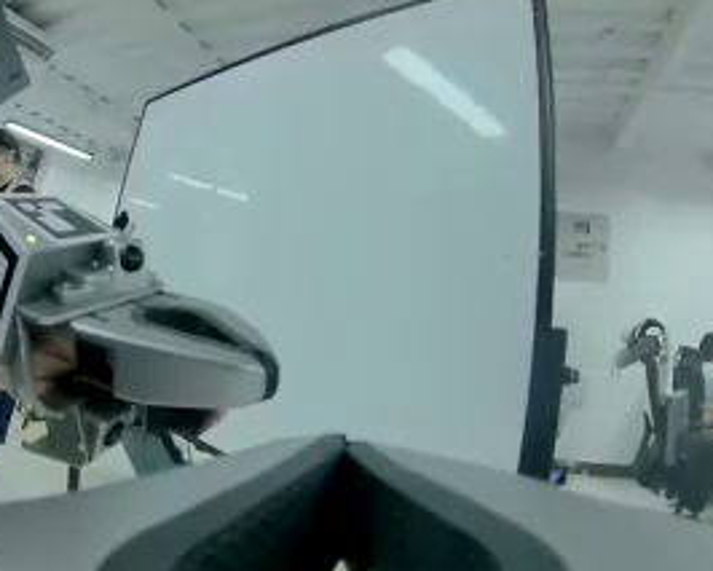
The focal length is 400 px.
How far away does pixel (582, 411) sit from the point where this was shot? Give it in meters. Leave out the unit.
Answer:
3.161
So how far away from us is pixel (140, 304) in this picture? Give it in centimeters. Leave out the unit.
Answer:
22.6
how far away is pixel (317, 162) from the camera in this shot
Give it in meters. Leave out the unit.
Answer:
0.712
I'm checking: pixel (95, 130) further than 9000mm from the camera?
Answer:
No
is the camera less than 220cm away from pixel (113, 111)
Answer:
No
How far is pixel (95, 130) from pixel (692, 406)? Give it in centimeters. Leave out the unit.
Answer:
618.9
